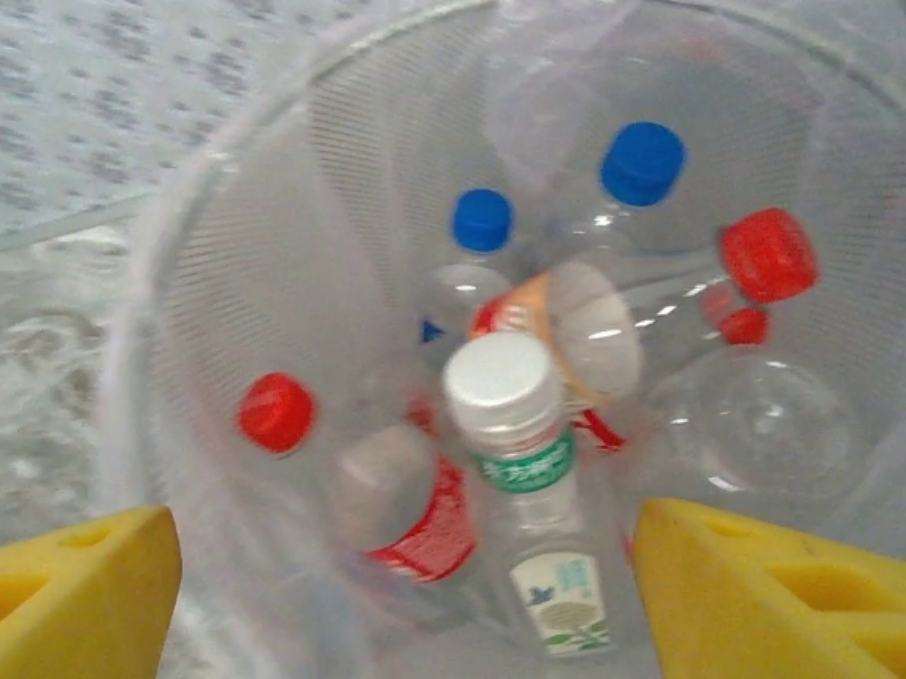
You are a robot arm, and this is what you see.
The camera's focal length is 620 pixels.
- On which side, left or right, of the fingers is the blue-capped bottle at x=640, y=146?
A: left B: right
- B
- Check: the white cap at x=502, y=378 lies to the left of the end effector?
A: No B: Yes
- A
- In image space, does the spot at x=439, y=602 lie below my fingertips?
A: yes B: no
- A
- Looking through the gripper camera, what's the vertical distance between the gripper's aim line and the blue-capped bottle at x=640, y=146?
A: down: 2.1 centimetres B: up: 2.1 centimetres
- B
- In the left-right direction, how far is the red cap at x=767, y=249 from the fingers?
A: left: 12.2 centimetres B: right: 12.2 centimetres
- B
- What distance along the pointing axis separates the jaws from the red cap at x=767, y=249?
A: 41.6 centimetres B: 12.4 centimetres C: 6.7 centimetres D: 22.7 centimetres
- B
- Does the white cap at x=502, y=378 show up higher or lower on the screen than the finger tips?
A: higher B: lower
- A
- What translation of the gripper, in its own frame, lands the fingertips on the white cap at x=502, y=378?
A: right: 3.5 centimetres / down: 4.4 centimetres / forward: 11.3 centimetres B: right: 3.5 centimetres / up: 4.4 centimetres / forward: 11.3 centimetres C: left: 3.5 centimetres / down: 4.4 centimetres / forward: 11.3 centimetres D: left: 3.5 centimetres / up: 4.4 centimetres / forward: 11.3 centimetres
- A
